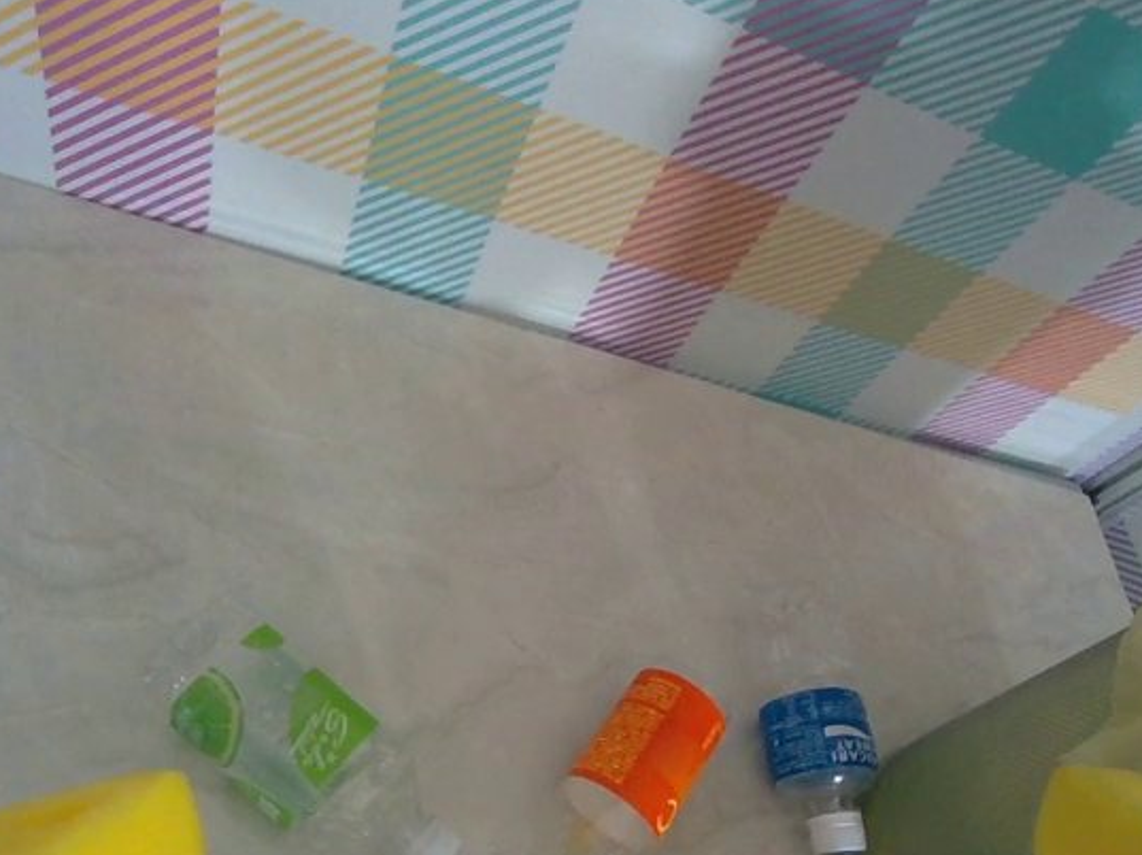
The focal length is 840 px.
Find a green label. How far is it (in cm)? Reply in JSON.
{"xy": [332, 724], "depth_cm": 37.2}
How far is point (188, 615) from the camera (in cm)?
42.5
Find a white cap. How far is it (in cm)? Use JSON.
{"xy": [838, 834], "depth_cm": 46.8}
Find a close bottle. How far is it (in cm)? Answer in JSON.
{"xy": [626, 788], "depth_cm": 41.3}
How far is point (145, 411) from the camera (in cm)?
47.1
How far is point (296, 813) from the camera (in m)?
0.359
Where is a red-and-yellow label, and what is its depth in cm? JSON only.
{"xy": [653, 745], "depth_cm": 42.9}
